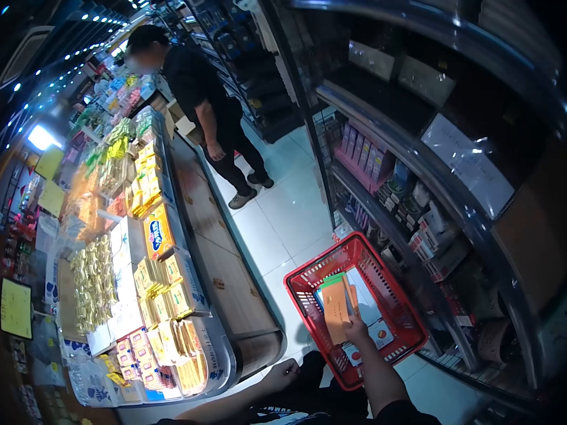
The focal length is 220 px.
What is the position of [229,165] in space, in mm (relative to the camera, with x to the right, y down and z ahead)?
(-356, -313, 1389)

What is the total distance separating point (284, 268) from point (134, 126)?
5.586 ft

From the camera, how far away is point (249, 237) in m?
1.663

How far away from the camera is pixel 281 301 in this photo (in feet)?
4.448

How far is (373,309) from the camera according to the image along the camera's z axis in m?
0.769

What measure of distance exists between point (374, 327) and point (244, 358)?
1.714 feet

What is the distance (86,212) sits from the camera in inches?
30.58

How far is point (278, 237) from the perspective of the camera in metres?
1.630

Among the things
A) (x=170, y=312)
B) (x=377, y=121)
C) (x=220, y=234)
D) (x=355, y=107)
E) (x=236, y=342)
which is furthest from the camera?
(x=220, y=234)

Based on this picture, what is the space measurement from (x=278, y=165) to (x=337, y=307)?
137.7 cm

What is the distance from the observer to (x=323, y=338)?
2.041ft

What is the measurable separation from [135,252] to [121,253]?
0.084m

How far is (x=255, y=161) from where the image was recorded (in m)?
1.585

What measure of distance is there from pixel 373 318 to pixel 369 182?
533mm

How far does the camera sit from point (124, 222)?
2.726 feet

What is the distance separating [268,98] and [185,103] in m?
0.999

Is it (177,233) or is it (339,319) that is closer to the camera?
(339,319)

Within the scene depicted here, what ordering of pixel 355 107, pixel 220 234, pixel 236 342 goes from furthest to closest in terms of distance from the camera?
pixel 220 234 → pixel 236 342 → pixel 355 107

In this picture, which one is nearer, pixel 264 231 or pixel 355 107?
pixel 355 107

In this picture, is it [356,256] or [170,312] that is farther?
[356,256]

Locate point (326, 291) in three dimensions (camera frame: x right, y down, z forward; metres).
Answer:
(0.173, 0.310, 0.806)

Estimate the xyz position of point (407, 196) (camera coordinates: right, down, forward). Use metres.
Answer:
(0.328, -0.044, 0.506)

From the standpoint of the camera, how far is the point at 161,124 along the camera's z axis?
1.507 m
